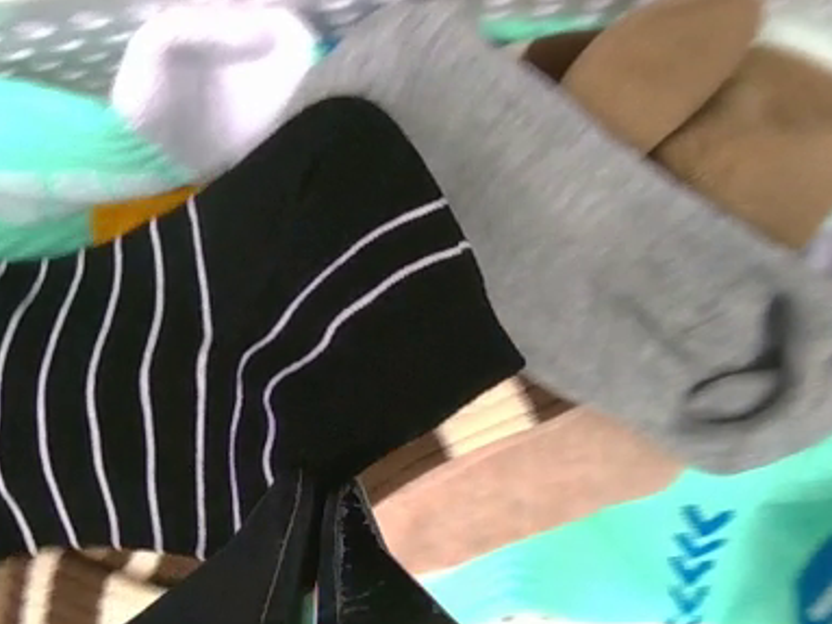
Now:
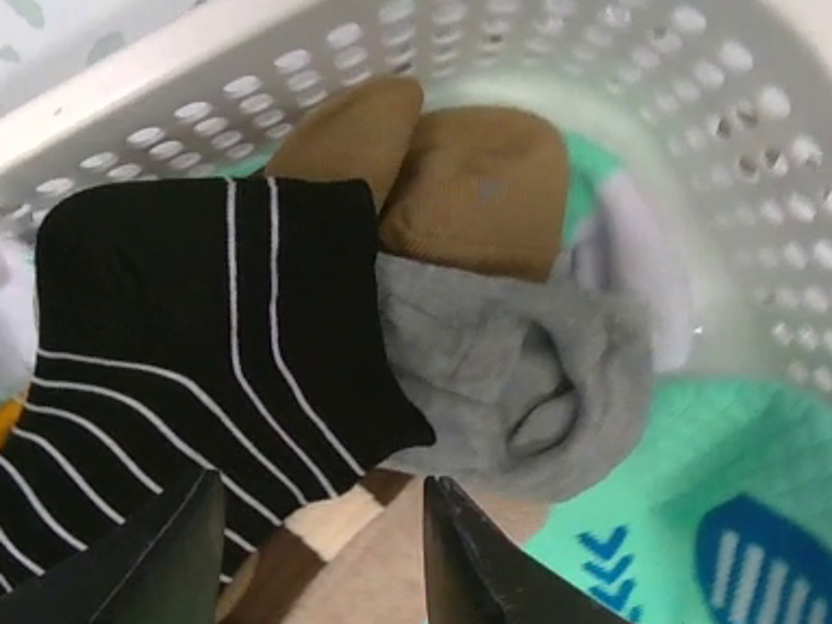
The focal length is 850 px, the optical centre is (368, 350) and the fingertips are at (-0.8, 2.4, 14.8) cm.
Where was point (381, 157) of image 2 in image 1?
[703, 75]
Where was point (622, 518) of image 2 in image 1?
[734, 504]
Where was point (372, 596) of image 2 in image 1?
[473, 502]
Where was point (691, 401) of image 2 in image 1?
out of view
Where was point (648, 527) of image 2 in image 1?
[755, 520]
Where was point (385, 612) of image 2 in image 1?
[480, 520]
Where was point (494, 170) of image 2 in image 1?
[803, 131]
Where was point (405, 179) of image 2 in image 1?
[711, 106]
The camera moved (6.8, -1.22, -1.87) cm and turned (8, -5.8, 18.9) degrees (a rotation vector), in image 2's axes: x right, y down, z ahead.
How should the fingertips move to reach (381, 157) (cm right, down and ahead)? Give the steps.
Match in image 1: (703, 75)
Lens distortion: small
With the camera's turn undone = (703, 75) rotated by (-8, 5.8, -18.9) degrees = (698, 85)
Shift in x = 698 - 381 = 317 px
Pixels from centre = 698 - 368 = 330 px
Depth = (focal length * move right - pixels from centre * move ahead) / shift = (850 * 6.8 - 330 * (-1.87)) / 317 = (5780 - (-617.1)) / 317 = 6397.1 / 317 = 20.2 cm
Right of the camera = (x - centre x) * depth / focal length = (381 - 368) * 20.2 / 850 = 0.3 cm
Down from the camera = (y - centre y) * depth / focal length = (157 - 350) * 20.2 / 850 = -4.6 cm
Offset = (right, down, depth) - fingertips = (0.3, -4.6, 20.2) - (-0.8, 2.4, 14.8) = (1.1, -7.0, 5.4) cm
Is that point where the fingertips would close? no
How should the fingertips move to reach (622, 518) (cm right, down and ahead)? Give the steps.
Match in image 1: (734, 504)
Lens distortion: small
With the camera's turn undone = (734, 504) rotated by (-8, 5.8, -18.9) degrees = (905, 486)
Shift in x = 905 - 622 = 283 px
Pixels from centre = 905 - 368 = 537 px
Depth = (focal length * move right - pixels from centre * move ahead) / shift = (850 * 6.8 - 537 * (-1.87)) / 283 = (5780 - (-1004.19)) / 283 = 6784.19 / 283 = 24.0 cm
Right of the camera = (x - centre x) * depth / focal length = (622 - 368) * 24.0 / 850 = 7.2 cm
Down from the camera = (y - centre y) * depth / focal length = (518 - 350) * 24.0 / 850 = 4.7 cm
Offset = (right, down, depth) - fingertips = (7.2, 4.7, 24.0) - (-0.8, 2.4, 14.8) = (8.0, 2.3, 9.2) cm
Is that point where the fingertips would close? no
